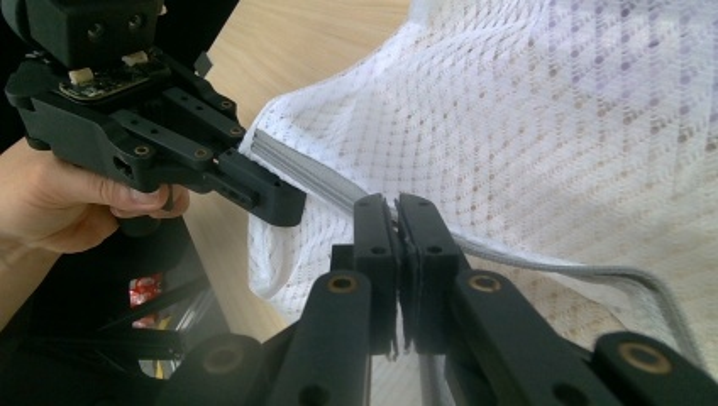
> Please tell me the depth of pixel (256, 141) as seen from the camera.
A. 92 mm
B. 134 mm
B. 134 mm
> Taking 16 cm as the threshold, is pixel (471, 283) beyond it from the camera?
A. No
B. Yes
A. No
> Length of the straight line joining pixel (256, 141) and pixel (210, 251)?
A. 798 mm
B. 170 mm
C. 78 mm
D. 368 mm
B. 170 mm
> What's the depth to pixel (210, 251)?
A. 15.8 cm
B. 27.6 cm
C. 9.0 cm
B. 27.6 cm
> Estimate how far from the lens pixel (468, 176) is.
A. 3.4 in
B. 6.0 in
B. 6.0 in
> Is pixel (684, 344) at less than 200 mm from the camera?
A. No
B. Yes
B. Yes
